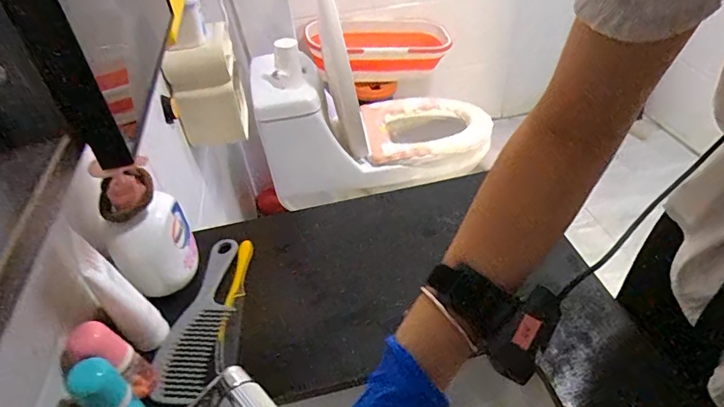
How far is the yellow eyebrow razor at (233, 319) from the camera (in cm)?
53.2
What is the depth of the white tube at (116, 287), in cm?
45.0
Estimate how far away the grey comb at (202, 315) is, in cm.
51.3
